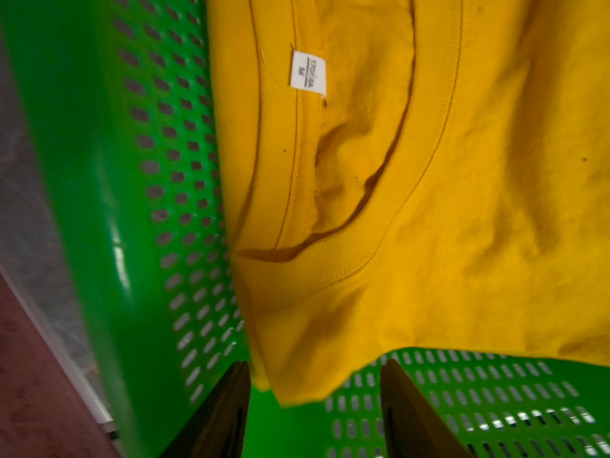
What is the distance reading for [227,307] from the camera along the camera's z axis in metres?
0.12

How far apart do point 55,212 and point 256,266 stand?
0.06m

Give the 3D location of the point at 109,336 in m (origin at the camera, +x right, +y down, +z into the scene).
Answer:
(-0.056, 0.029, 0.077)

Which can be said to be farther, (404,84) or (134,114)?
(404,84)

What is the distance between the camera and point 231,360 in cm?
12.4

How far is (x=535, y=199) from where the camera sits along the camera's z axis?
0.11 meters

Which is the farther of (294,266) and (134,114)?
(294,266)

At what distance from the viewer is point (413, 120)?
0.357ft

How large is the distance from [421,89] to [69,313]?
0.26 m

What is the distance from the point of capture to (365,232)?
11.4 centimetres

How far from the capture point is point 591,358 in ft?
0.41

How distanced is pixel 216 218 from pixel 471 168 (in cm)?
11.8

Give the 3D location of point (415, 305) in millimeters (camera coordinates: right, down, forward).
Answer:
(58, 37, 131)

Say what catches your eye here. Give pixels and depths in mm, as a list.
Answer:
- yellow shirt (426,199): 117 mm

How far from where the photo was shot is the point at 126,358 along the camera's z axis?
0.263 feet

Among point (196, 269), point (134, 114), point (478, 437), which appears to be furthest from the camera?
point (478, 437)

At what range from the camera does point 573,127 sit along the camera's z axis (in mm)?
98

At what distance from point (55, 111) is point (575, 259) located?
0.19 m
